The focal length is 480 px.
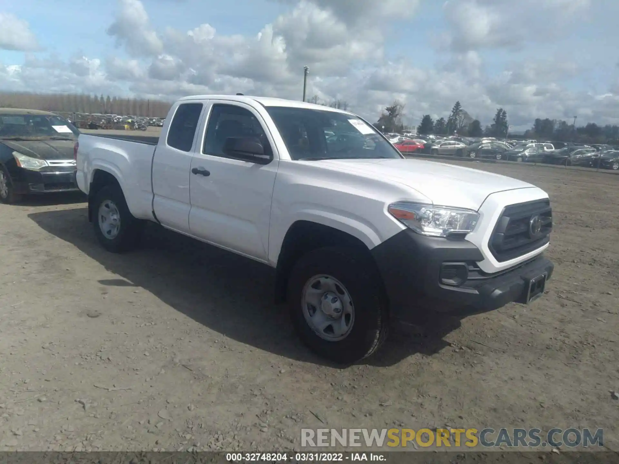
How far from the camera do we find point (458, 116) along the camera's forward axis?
73.6m

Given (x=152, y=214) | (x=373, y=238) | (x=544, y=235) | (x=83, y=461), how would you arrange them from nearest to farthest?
(x=83, y=461) → (x=373, y=238) → (x=544, y=235) → (x=152, y=214)

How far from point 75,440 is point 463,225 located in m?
2.73

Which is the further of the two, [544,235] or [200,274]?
[200,274]

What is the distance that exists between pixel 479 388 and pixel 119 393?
2.53 meters

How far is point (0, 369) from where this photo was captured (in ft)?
11.4

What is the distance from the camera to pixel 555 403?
11.1 feet

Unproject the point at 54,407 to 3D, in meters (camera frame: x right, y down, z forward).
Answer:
(-1.62, 1.11, 3.08)

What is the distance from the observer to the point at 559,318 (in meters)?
4.80

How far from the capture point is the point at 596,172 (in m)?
28.2

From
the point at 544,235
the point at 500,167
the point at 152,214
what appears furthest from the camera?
the point at 500,167

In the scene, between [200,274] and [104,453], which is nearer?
[104,453]

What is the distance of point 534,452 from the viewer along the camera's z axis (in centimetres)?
289

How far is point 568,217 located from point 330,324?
28.4ft

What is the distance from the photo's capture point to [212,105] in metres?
4.95

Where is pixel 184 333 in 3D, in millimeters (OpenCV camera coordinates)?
(-1075, 873, 4172)

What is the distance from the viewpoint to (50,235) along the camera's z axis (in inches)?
277

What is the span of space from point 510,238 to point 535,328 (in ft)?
5.04

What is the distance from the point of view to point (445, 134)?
217 ft

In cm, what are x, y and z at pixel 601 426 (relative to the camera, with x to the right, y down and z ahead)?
(189, 126, 314)

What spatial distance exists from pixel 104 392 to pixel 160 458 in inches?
31.8

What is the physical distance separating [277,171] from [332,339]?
56.7 inches
